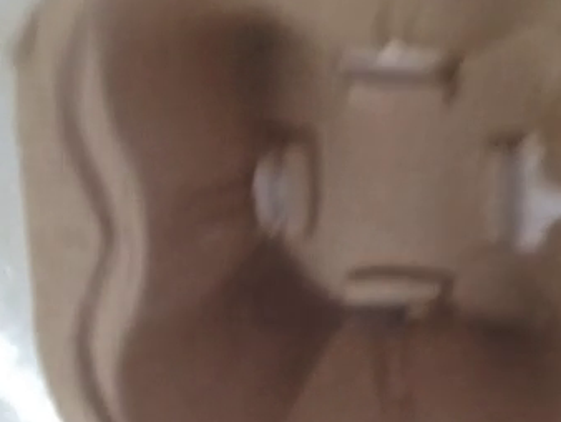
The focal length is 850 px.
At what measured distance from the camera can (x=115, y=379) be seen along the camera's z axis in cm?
12.2

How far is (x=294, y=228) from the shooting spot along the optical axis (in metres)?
0.155

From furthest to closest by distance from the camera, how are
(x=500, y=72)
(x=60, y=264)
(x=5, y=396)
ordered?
(x=5, y=396) > (x=500, y=72) > (x=60, y=264)

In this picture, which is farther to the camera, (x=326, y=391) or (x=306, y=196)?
(x=306, y=196)

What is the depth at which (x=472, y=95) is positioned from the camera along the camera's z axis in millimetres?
147

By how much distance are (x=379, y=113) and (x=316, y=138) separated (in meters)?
0.012

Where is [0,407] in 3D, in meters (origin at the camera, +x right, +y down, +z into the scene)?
(-0.059, 0.041, 0.171)

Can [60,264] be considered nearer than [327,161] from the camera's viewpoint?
Yes

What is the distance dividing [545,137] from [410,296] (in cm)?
3.8

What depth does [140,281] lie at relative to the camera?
121 millimetres

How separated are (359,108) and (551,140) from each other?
3.4cm

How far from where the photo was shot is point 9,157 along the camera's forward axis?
162 millimetres

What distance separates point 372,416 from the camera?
12.3 centimetres

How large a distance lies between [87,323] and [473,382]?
5.9 cm

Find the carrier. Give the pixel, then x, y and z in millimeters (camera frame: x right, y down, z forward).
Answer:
(405,186), at (23, -4, 152)

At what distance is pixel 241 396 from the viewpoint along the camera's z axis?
0.423 ft

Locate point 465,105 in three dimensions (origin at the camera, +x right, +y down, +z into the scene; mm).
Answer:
(33, -19, 148)

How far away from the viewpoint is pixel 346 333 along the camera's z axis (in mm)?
144
